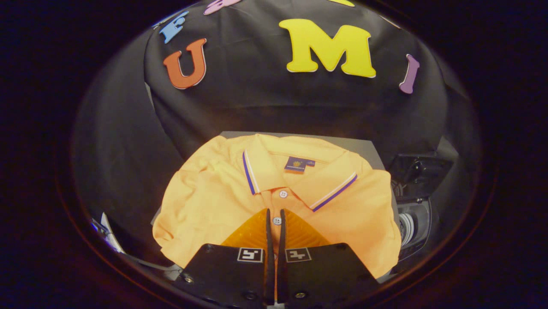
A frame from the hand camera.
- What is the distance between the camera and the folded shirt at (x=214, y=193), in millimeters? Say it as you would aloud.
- one hundred seventy-four millimetres
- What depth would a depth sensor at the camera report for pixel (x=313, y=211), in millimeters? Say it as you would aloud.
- one hundred forty-six millimetres
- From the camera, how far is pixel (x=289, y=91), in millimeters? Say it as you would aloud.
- five hundred seventeen millimetres
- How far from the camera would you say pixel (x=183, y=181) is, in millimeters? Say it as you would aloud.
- one hundred ninety-three millimetres
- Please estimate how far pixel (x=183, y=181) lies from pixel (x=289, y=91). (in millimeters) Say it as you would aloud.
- five hundred twenty-eight millimetres
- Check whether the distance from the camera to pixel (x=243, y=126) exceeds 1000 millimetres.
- no
